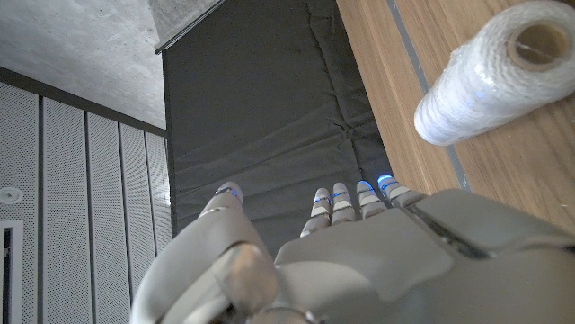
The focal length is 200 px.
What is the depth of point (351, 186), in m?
0.596
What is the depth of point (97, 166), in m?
1.265
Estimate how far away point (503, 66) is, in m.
0.098
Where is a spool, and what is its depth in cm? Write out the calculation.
Location: (490, 83)
Edges: (479, 33), (516, 118)
Span in the image = √((516 - 479)² + (118 - 33)²) = 93 px
Actual span ≈ 4.8 cm
Distance = focal length × actual span / span in the image = 200 × 4.8 / 93 = 10.3 cm
